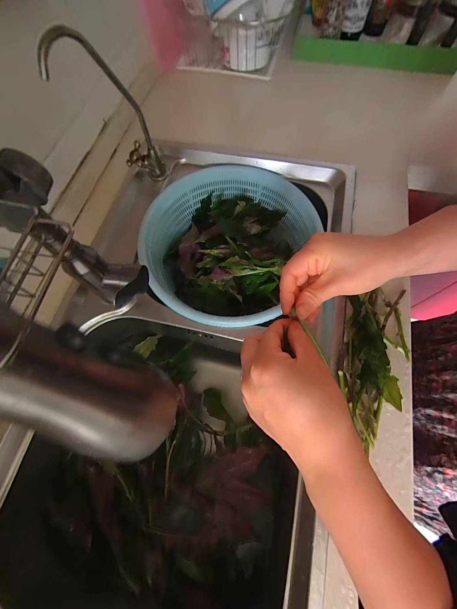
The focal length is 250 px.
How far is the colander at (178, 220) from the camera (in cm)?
48.3
